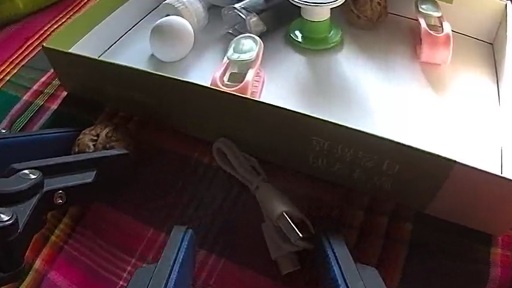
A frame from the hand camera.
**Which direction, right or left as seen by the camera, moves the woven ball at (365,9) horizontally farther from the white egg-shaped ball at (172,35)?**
right

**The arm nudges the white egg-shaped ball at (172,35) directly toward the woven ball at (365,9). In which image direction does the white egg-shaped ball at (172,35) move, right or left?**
right

